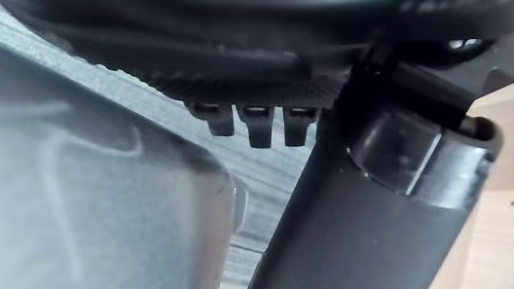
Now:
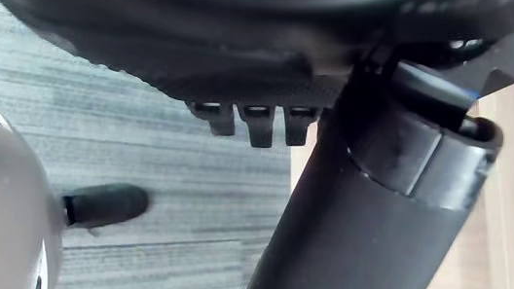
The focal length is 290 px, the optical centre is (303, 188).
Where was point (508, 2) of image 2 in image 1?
on the gripper
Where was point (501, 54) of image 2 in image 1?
on the gripper
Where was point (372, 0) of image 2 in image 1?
on the gripper
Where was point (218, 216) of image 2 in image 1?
[255, 221]
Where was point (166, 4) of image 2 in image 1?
on the gripper
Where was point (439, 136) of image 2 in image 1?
on the gripper
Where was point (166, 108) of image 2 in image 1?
hidden
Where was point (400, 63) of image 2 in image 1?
on the gripper
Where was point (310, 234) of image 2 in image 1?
on the gripper
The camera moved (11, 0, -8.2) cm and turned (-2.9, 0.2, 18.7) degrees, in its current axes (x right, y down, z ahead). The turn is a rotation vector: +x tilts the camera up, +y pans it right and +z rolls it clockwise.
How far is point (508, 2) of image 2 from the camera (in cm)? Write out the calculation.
Match in image 1: it moves with the camera, so can't triangulate
Depth by eye ≈ 4.2 cm
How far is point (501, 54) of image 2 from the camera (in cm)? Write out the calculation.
Match in image 1: it moves with the camera, so can't triangulate
Depth by eye ≈ 5.7 cm
